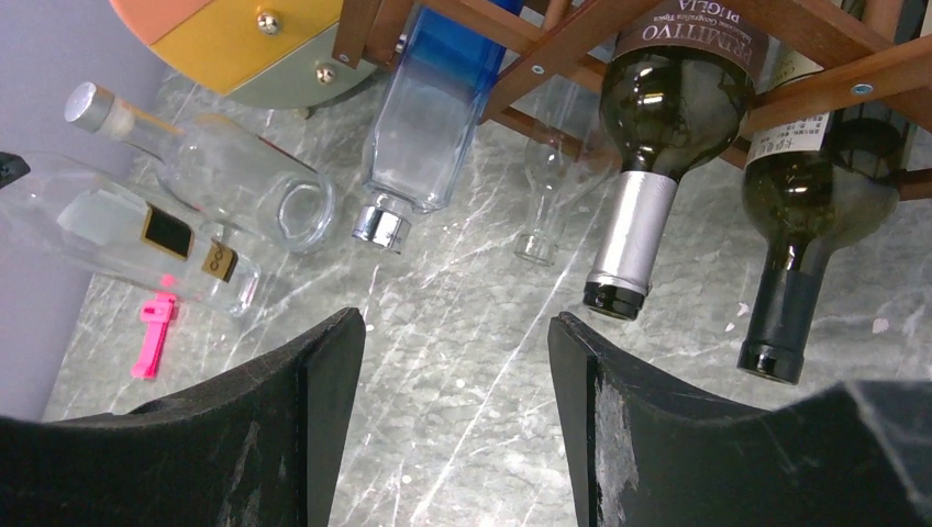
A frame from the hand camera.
(1) If horizontal pixel positions are counted from the image's left edge, is the olive-green wine bottle located at x=820, y=192's value larger or smaller than the gripper's? Answer in JSON.
Solution: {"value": "larger"}
(2) Which side, left or right, should the arm veer to deliberately nudge the olive-green wine bottle located at x=820, y=192? Answer in JSON.
Solution: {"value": "right"}
